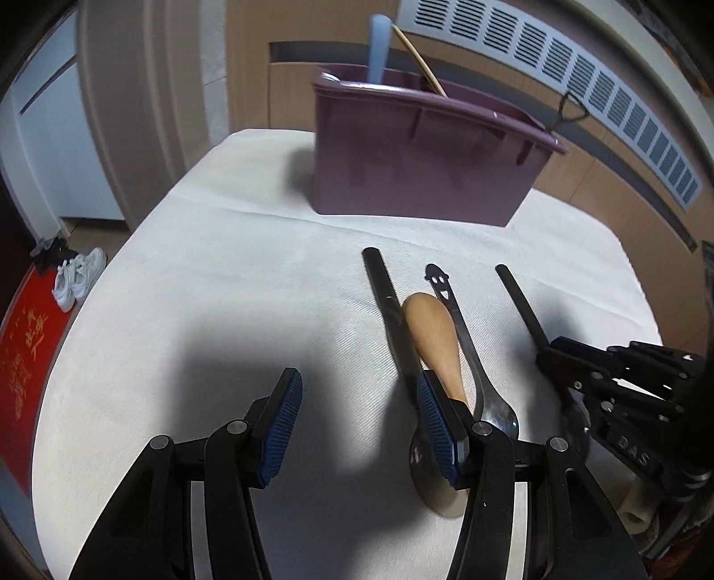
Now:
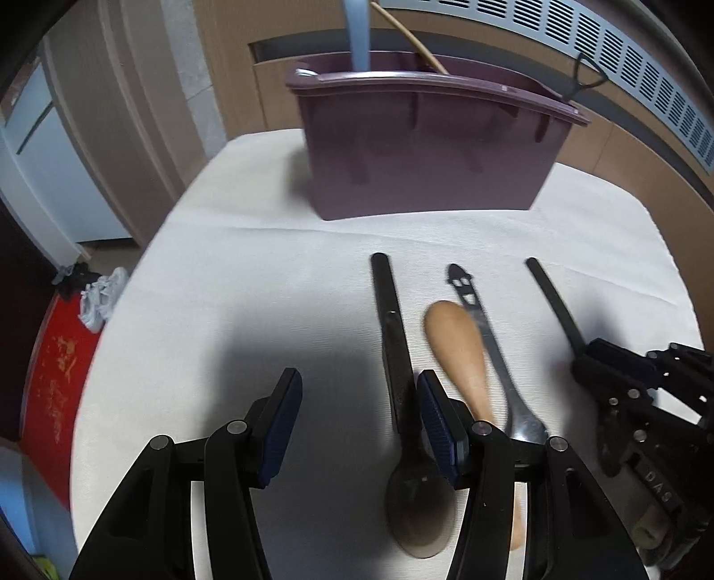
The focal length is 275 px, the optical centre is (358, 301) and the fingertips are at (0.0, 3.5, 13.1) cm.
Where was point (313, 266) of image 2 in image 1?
[307, 252]
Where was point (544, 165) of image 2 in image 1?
[522, 188]
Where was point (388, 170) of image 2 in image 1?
[383, 175]
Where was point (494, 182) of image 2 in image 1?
[476, 198]
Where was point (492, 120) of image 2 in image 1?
[479, 142]
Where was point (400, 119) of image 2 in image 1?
[401, 131]
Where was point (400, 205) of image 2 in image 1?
[389, 208]
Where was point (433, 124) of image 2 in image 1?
[428, 139]
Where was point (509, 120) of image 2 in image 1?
[496, 143]
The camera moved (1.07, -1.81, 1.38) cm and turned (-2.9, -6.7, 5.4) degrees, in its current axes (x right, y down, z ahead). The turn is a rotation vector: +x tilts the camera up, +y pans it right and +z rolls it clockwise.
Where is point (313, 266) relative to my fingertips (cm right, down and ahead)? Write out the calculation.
Match in image 1: (307, 252)
Lens distortion: small
Without the rotation = (307, 252) rotated by (2.9, 6.7, -5.4) degrees = (334, 242)
Disparity in y = 242 - 266 = -24 px
Pixels from centre = 242 - 301 = -59 px
Depth = (focal length * move down - pixels from centre * move ahead) / disparity = (275 * (-1.81) - (-59) * 1.38) / (-24) = (-497.75 - (-81.42)) / (-24) = -416.33 / (-24) = 17.3 cm
Right of the camera = (x - centre x) * depth / focal length = (313 - 358) * 17.3 / 275 = -2.8 cm
Down from the camera = (y - centre y) * depth / focal length = (266 - 301) * 17.3 / 275 = -2.2 cm
Offset = (right, down, depth) - fingertips = (-2.8, -2.2, 17.3) - (0.0, 3.5, 13.1) = (-2.8, -5.7, 4.2) cm
Between the fingers? no
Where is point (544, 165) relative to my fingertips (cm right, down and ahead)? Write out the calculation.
Match in image 1: (522, 188)
Lens distortion: too large to triangulate
Estimated depth ~ 14.9 cm
Right of the camera ~ 13.7 cm
Down from the camera ~ -10.0 cm
Offset = (right, down, depth) - fingertips = (13.7, -10.0, 14.9) - (0.0, 3.5, 13.1) = (13.7, -13.5, 1.8) cm
Between the fingers? no
